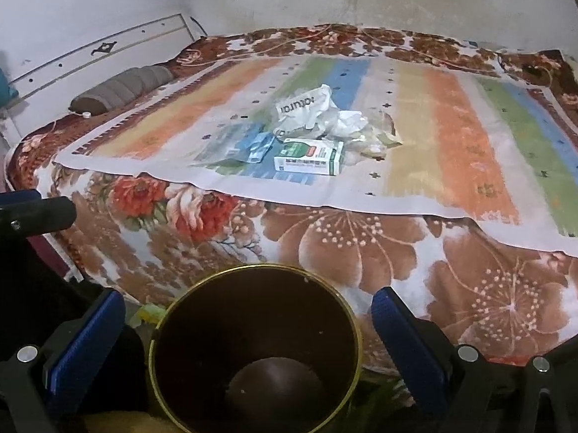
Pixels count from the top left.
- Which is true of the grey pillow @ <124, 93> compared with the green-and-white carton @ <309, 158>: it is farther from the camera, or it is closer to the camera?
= farther
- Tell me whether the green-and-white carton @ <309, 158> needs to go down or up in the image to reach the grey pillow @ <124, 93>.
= up
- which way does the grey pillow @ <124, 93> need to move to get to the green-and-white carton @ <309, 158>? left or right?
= right
